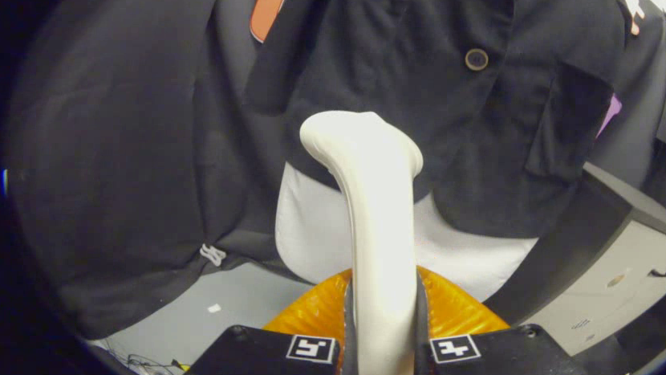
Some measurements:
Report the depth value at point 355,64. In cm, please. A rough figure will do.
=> 21
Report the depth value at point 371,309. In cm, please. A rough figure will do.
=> 10
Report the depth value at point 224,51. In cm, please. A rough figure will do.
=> 68
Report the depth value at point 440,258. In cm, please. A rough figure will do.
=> 27
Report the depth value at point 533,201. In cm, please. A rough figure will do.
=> 22
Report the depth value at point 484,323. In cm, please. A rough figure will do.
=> 8
